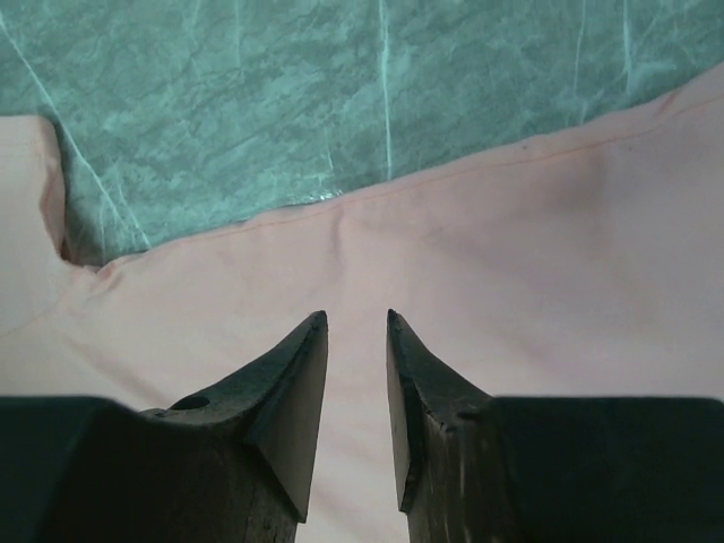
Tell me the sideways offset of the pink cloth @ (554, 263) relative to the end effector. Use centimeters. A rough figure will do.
10 centimetres to the right

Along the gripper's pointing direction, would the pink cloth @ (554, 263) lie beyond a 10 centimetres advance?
no

